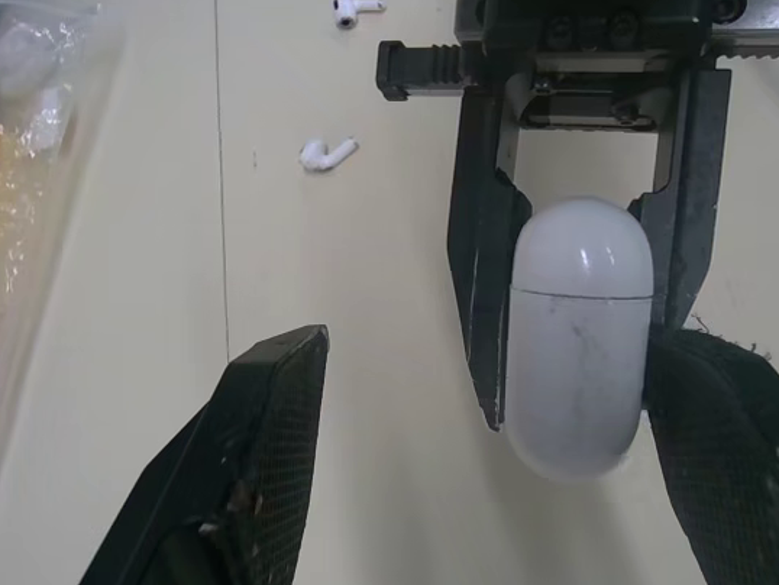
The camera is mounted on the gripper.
1. Before the grasp: does the earbud case fit within a 5 cm grip aperture? Yes or no?
Yes.
2. what length is the earbud case
[cm] Number only.
4.5
